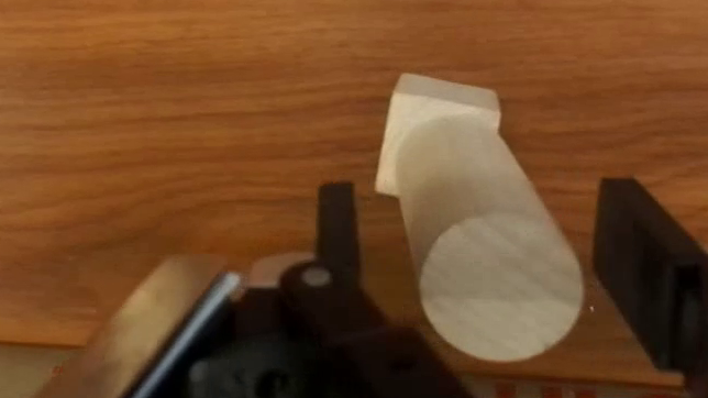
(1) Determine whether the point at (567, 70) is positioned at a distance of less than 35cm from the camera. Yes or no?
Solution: yes
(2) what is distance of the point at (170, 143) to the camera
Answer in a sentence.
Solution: That's 26.1cm.
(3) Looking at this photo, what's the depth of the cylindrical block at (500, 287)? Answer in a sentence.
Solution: Its depth is about 15.0cm.
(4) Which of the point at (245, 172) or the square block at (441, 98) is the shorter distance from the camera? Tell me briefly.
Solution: The square block at (441, 98), by the look of it.
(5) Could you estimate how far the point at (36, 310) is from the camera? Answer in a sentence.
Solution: The camera is 28.7cm from the point at (36, 310).
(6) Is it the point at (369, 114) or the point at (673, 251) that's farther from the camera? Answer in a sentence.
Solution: The point at (369, 114) is more distant.
